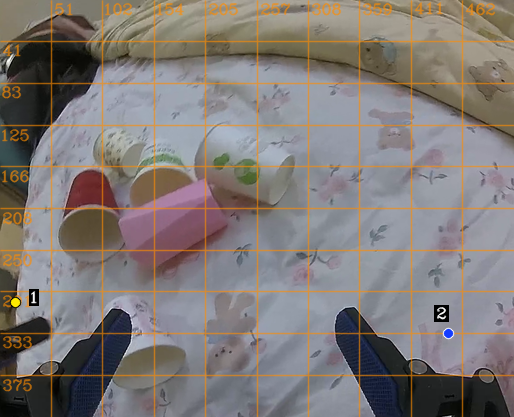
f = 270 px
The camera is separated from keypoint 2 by 14.9 cm.
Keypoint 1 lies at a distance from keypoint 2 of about 187.1 cm.
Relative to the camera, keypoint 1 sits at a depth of 106.5 cm.
